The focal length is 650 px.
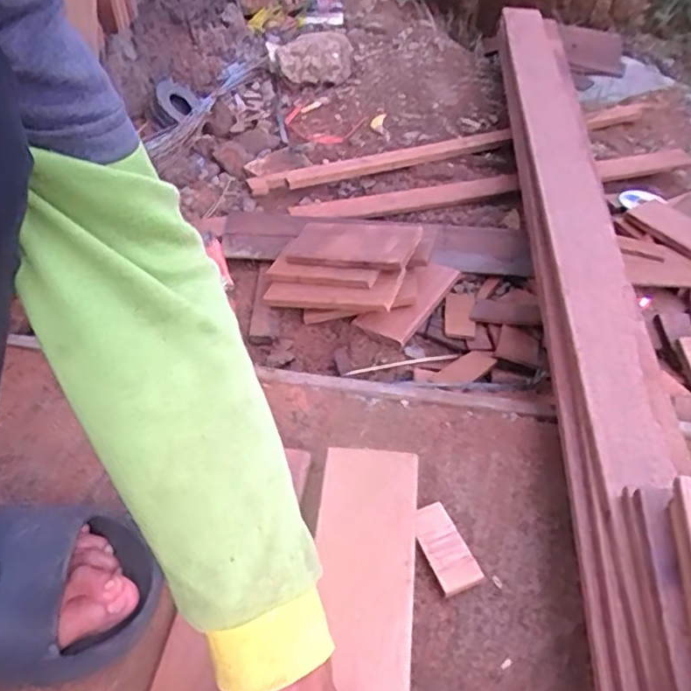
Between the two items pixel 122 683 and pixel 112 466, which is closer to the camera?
pixel 112 466

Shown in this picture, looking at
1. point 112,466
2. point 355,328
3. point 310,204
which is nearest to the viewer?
point 112,466

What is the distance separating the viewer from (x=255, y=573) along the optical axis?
29.7 centimetres

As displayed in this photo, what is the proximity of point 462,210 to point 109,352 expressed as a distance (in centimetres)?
66.6

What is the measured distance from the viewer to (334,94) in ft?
3.519

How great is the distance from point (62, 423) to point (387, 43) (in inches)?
39.90

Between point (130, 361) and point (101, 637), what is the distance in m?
0.244

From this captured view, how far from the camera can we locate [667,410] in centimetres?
47.9

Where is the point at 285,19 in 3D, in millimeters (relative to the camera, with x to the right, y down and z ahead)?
(-121, -659, 1299)

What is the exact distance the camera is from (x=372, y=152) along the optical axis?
96.3cm

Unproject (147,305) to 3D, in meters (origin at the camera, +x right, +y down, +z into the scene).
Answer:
(-0.084, -0.017, 0.273)

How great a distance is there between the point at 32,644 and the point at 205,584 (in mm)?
185

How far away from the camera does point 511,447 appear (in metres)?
0.544

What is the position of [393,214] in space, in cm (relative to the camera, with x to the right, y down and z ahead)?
(6.3, -17.5, 86.0)

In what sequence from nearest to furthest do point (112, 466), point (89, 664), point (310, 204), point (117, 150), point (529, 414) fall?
1. point (117, 150)
2. point (112, 466)
3. point (89, 664)
4. point (529, 414)
5. point (310, 204)

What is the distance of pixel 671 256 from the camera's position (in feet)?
2.514

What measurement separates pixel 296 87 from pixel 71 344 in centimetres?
92.7

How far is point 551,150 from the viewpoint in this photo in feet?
2.428

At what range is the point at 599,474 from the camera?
1.435ft

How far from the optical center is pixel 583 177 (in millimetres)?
730

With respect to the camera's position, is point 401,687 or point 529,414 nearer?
point 401,687

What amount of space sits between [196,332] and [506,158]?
0.778 meters

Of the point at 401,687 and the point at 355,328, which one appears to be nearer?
the point at 401,687
